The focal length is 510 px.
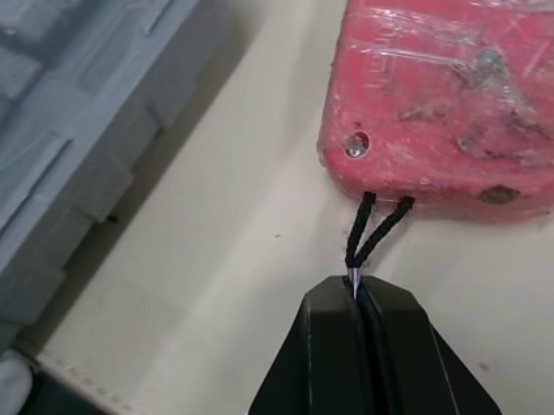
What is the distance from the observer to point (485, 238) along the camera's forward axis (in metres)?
0.096

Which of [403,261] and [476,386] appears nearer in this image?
[476,386]

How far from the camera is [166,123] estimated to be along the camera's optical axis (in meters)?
0.113

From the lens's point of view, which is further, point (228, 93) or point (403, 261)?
point (228, 93)

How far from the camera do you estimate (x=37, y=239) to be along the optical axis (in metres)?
0.097

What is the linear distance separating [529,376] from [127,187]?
3.44 inches

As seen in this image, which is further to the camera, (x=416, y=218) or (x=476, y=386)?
(x=416, y=218)

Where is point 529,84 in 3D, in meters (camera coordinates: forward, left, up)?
(0.096, -0.048, 0.023)

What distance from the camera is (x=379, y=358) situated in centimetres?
7.1

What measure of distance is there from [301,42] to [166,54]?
0.032 meters

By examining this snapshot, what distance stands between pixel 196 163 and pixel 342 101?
35 mm

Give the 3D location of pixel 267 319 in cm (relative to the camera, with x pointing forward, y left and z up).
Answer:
(9.9, 0.2, -2.2)

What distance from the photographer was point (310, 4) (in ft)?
0.402

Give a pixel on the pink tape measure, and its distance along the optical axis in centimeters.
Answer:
(484, 72), 9.8 centimeters

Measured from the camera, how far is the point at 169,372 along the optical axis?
99mm

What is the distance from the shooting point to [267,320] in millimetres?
99

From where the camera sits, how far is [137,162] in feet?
0.385
